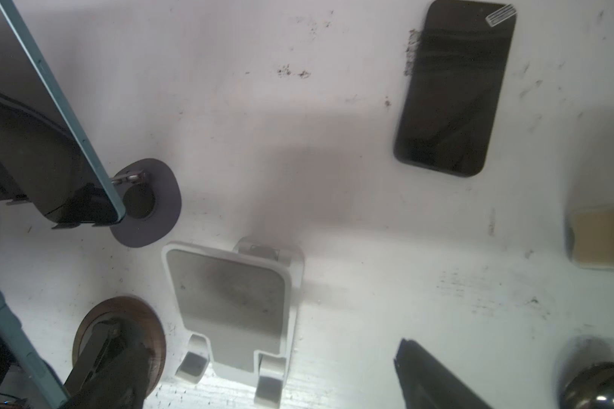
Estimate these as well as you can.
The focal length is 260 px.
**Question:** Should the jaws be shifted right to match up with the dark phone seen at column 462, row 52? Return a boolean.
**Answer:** true

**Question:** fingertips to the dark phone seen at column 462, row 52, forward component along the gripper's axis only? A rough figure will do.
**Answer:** 8 inches

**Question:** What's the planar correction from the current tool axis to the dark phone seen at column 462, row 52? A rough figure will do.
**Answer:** right by 6 inches and up by 4 inches

